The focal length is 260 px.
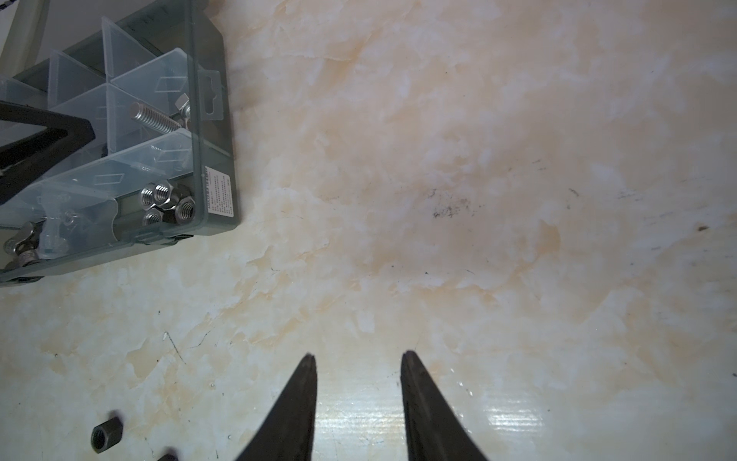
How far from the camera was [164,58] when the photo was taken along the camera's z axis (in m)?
0.202

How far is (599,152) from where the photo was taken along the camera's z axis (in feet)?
0.556

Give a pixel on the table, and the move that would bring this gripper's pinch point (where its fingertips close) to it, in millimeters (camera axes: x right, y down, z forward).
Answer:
(478, 160), offset (88, -91, 94)

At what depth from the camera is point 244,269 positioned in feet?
0.737

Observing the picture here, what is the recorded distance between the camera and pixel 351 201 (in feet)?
0.683

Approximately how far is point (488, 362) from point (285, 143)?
0.222m

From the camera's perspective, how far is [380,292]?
193 millimetres

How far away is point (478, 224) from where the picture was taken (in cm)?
18.2

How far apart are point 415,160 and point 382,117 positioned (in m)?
0.044

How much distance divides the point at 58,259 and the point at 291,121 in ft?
0.721

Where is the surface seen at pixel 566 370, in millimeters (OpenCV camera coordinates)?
(128, 87, 159)

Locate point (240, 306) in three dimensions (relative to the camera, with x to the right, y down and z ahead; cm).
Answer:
(-10.1, 7.0, 22.1)

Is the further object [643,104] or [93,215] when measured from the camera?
[93,215]

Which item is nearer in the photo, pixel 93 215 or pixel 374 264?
pixel 374 264

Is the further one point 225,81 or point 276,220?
point 225,81

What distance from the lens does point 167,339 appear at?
0.773 ft

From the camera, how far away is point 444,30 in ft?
0.681

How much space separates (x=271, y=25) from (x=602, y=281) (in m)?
0.332
